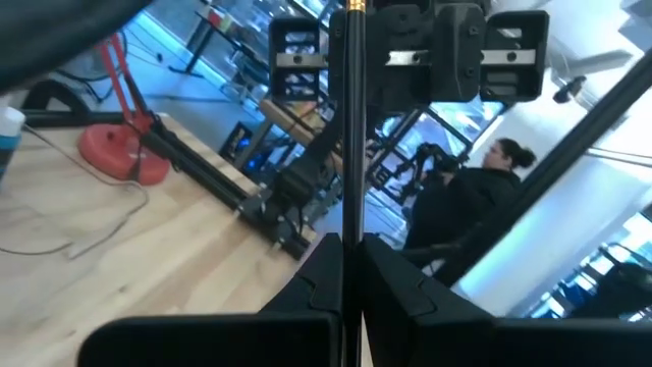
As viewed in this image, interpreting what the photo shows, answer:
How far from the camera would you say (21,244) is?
0.356 m

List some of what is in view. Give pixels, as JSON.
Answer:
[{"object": "person", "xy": [479, 199]}]

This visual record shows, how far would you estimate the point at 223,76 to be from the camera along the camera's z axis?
4395 millimetres

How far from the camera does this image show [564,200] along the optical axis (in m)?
3.834

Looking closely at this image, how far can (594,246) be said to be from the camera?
3.751 m

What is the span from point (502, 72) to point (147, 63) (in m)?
4.404

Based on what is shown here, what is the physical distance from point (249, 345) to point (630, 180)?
4.764 meters

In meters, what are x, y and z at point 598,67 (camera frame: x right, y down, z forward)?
(2.928, -1.287, 3.532)

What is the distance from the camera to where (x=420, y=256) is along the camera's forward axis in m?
0.670

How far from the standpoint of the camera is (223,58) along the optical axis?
4346 mm

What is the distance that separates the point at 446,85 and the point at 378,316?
0.162 metres

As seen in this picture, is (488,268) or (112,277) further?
(488,268)

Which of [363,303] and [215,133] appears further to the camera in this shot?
[215,133]

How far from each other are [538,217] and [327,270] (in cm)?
464.5

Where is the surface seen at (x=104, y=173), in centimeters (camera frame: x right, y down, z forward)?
(-36.5, -2.1, 53.3)

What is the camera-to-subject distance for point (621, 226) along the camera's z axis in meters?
3.739

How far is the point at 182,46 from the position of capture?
439.0 centimetres

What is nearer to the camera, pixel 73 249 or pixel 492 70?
pixel 492 70
